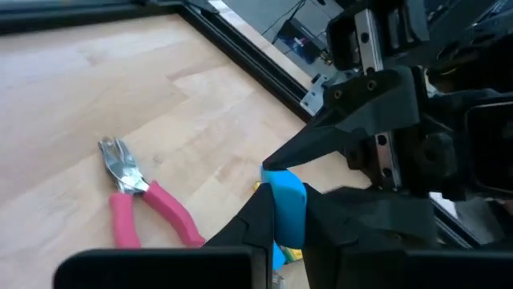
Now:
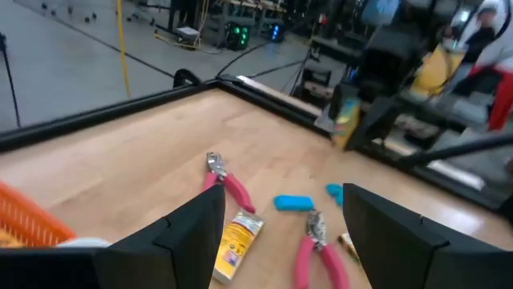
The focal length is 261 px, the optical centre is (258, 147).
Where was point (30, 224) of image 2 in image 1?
out of view
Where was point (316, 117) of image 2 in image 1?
[304, 93]
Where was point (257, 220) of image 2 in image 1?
out of view
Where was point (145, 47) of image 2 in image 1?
out of view
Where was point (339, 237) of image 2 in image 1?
out of view
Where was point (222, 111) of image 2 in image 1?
[174, 60]
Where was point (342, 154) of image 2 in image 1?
[324, 156]
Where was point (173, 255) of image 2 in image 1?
on the gripper
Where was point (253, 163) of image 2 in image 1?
[200, 167]
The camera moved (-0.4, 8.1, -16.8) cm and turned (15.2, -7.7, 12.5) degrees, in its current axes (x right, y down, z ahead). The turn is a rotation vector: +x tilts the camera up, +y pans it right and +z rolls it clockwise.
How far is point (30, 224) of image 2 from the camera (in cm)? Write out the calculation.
In image 1: out of view, so can't triangulate
Depth ≈ 21.1 cm
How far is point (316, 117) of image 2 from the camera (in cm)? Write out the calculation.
In image 1: (304, 93)
Lens distortion: small
Without the rotation = (304, 93) rotated by (-15.2, 7.7, -12.5) degrees = (334, 149)
Disparity in y = 149 − 117 = 32 px
Pixels from centre = 149 − 147 = 2 px
Depth = (focal length × move down − pixels from centre × move ahead) ÷ disparity = (261 × 8.1 − 2 × (-16.8)) ÷ 32 = (2114.1 − (-33.6)) ÷ 32 = 2147.7 ÷ 32 = 67.1 cm
